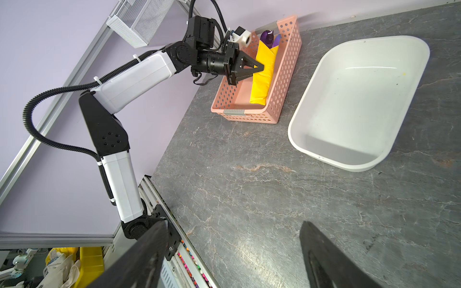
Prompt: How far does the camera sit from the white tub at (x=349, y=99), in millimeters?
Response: approximately 355 mm

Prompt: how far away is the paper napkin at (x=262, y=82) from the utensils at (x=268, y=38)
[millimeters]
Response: approximately 139 mm

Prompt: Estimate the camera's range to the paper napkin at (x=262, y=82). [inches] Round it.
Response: approximately 18 in

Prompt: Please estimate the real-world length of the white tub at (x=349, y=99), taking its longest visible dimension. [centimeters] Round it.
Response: approximately 25 cm

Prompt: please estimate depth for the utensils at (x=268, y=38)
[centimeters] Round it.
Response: approximately 48 cm

